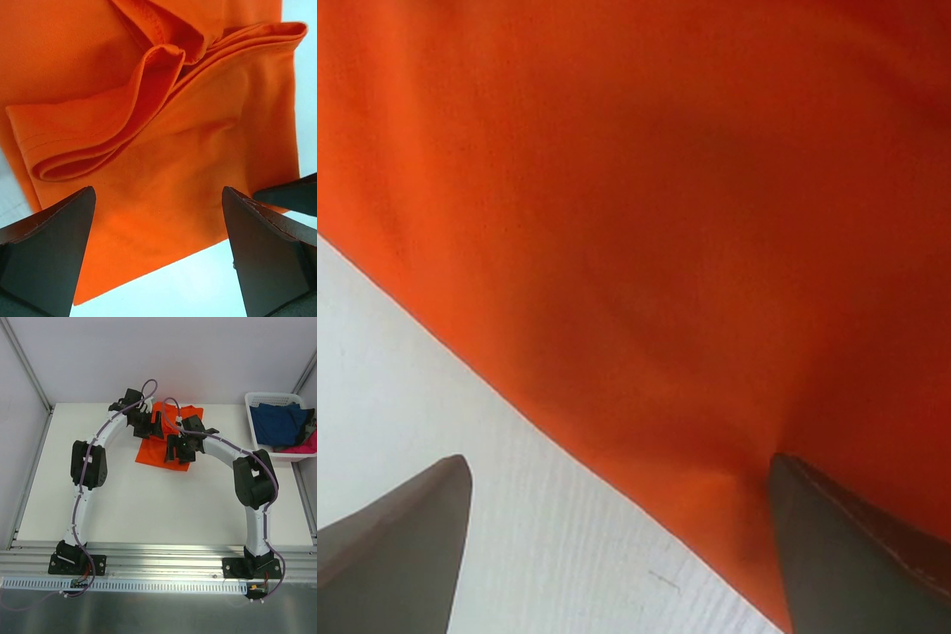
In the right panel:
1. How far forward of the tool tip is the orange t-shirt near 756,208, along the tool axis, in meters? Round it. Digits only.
0.03
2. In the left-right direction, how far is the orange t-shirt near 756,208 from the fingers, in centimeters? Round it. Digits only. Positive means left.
-3
